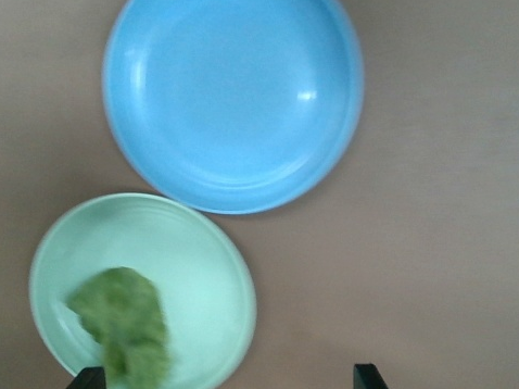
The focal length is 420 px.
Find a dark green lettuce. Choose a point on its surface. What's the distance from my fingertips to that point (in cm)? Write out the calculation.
Where the fingertips would meet: pixel (231, 371), depth ≈ 16.4 cm
Dark green lettuce: pixel (125, 330), depth ≈ 36.8 cm
Ahead = object depth - fingertip depth = 36.8 - 16.4 = 20.4 cm
Right of the fingertips ≈ -10.7 cm
Down from the fingertips ≈ 3.9 cm
Straight-line distance = √(ahead² + right² + down²) = √(20.4² + (-10.7)² + 3.9²) = 23.4 cm
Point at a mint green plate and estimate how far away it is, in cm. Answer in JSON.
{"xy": [207, 270], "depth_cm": 36.6}
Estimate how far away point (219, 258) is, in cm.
36.0
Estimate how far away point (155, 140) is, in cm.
34.9
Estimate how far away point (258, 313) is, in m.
0.379
